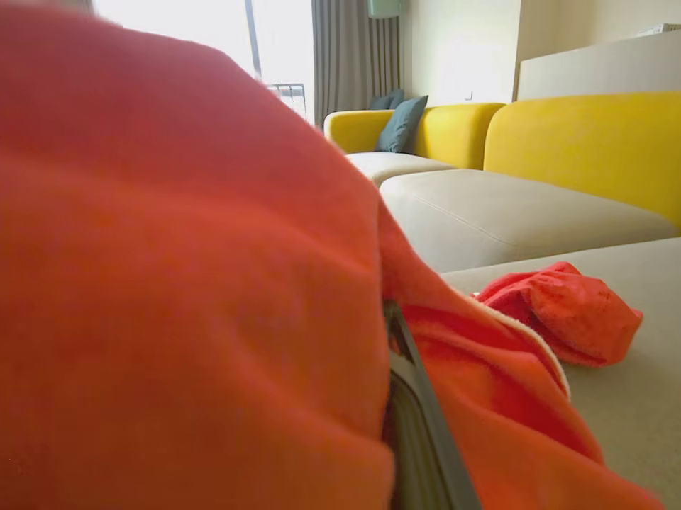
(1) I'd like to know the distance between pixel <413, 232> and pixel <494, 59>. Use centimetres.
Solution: 159.9 cm
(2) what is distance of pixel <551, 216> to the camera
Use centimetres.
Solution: 86.6 cm
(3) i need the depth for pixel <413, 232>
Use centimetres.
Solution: 131.0 cm
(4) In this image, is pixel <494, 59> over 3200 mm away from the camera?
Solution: no
